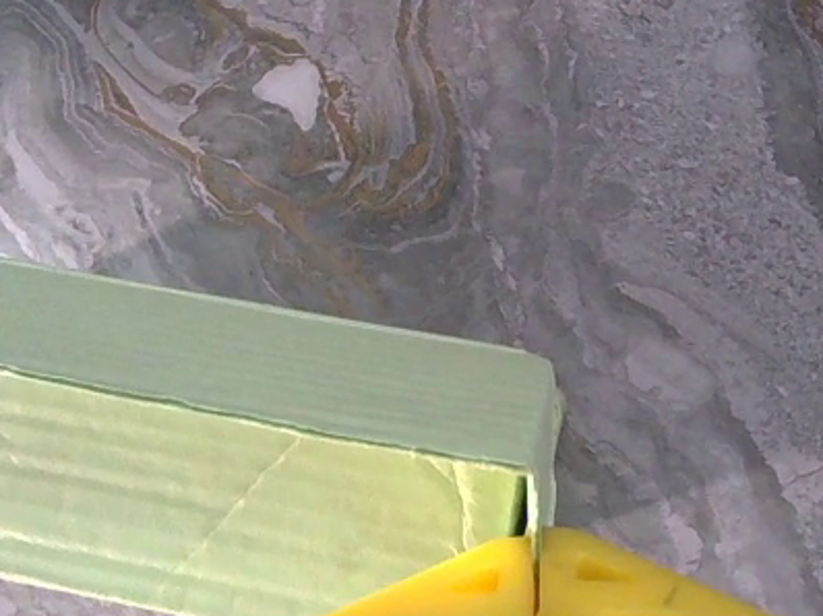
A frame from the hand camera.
Centering the claw on the paper box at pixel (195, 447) means moving it 1.8 inches left and 0.1 inches up.
